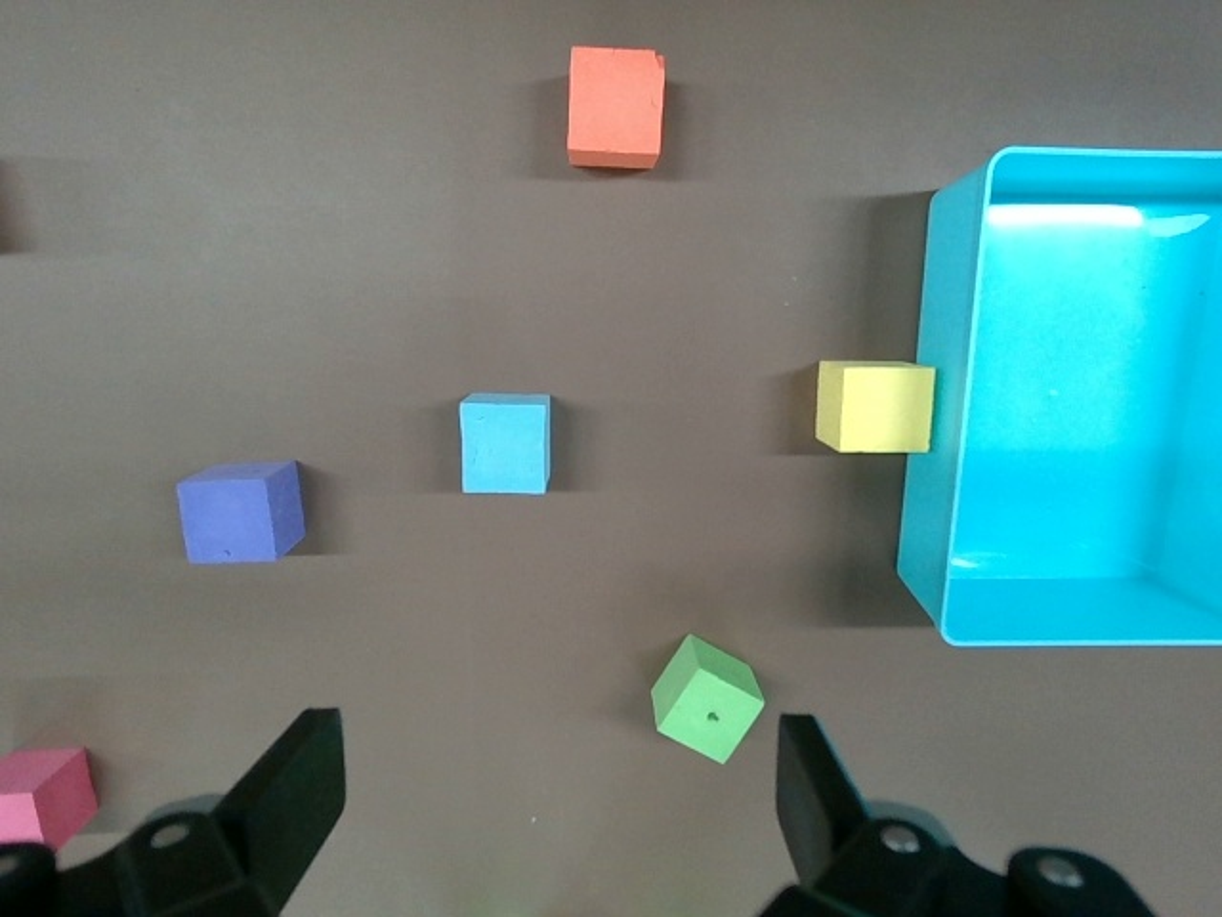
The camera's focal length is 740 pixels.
If this photo were rotated 180 degrees, which would then sit nearer the top edge, the free block near x=243, y=516 or the green cube near x=707, y=692?
the green cube
Seen from the camera, does reaching the green cube near x=707, y=692 from its left put the hand between the free block near x=243, y=516 and the green cube near x=707, y=692?
yes
Would pulling the free block near x=243, y=516 toward the yellow cube near x=875, y=405 mean dragging it to the right in the image?
yes
Which way should the camera pan to bring the yellow cube near x=875, y=405 to the centre of the view, left or right?
right
If the picture were mirrored top-to-bottom, would the green cube near x=707, y=692 then sit nearer the top edge than the orange block near x=617, y=85?
yes
